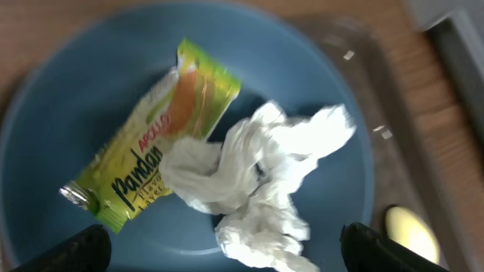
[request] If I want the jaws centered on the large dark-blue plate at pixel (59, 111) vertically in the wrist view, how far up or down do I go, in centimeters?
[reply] up: 2.1 cm
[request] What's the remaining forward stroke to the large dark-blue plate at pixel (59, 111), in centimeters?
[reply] 7.5 cm
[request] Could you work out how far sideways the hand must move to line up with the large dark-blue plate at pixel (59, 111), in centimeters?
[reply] left: 9.5 cm
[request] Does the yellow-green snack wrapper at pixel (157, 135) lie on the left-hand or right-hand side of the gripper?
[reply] left
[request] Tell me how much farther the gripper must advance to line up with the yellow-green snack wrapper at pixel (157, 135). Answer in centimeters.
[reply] 9.0 cm
